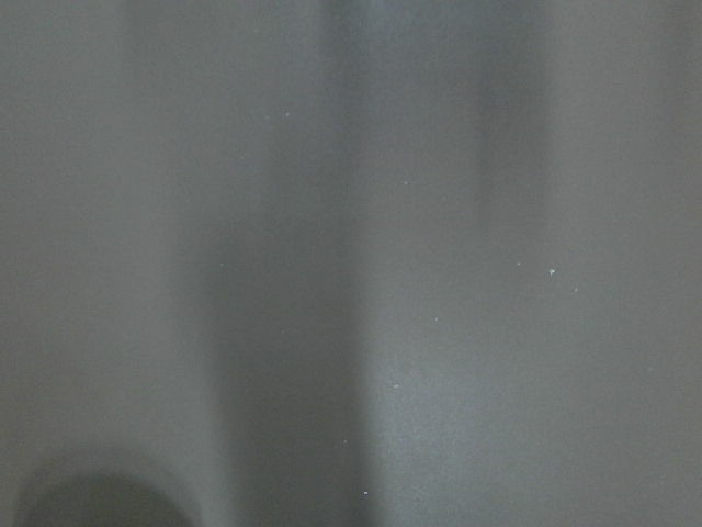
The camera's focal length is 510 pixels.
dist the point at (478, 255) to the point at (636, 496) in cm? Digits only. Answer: 17.8
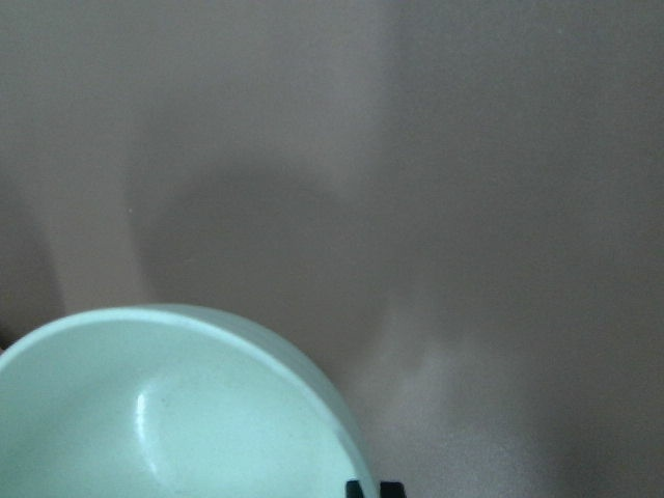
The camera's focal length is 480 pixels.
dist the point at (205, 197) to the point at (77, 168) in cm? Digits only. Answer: 6.9
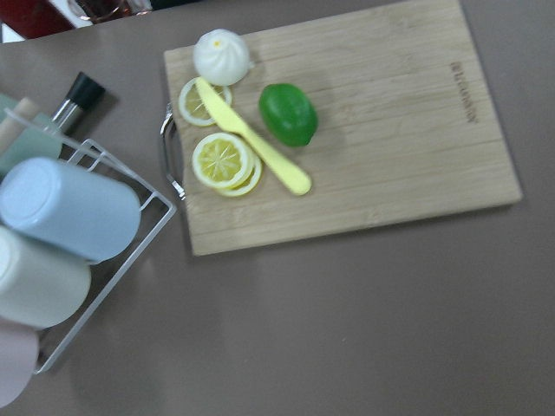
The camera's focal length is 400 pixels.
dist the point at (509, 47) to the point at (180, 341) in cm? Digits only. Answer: 46.8
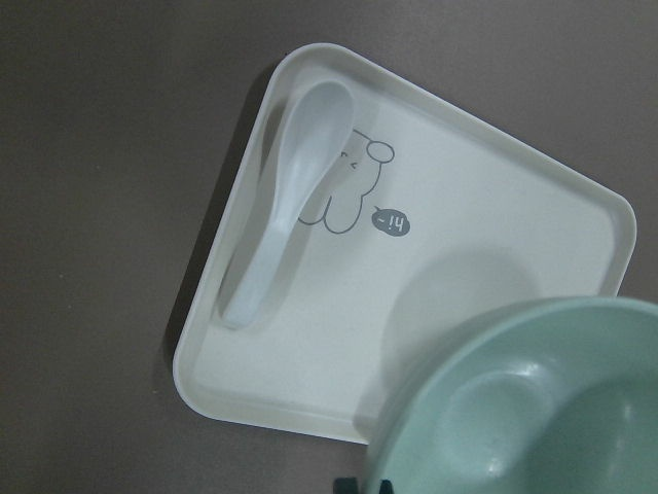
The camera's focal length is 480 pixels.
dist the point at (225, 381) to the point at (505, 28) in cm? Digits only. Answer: 28.6
